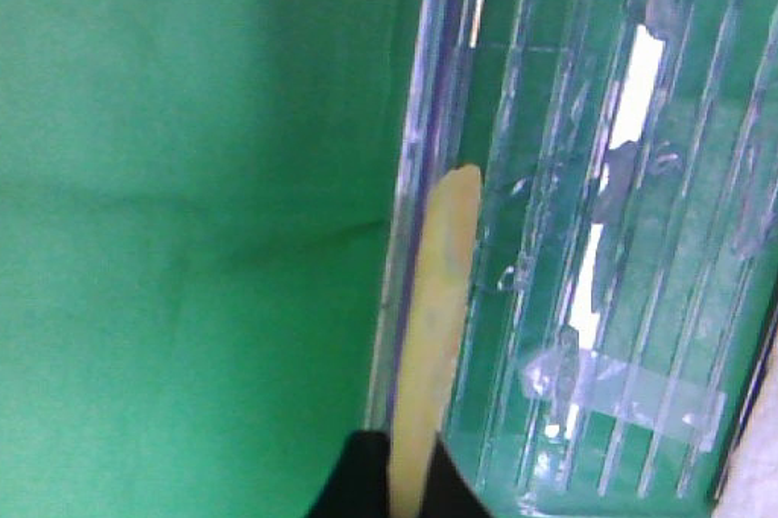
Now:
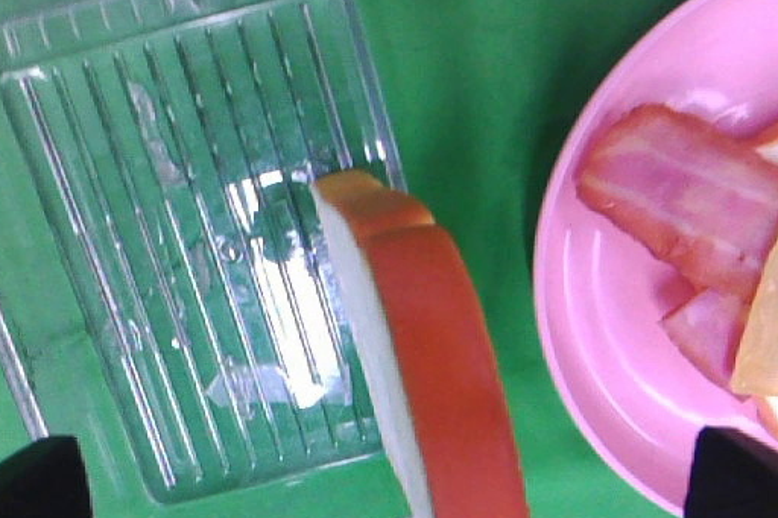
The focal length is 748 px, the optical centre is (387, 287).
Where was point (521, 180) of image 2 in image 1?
out of view
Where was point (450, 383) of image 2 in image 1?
out of view
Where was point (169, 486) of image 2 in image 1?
hidden
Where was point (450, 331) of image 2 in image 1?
out of view
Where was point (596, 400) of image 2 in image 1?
out of view
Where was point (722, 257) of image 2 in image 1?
out of view
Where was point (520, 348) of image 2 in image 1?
out of view
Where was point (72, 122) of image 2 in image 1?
out of view
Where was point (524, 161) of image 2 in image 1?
out of view
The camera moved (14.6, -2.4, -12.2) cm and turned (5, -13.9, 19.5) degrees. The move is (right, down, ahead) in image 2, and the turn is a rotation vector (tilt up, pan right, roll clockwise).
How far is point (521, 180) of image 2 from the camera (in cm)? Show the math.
In image 1: out of view, so can't triangulate
Depth by eye ≈ 26.9 cm
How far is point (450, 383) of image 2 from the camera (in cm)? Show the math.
In image 1: out of view, so can't triangulate
Depth by eye ≈ 14.4 cm
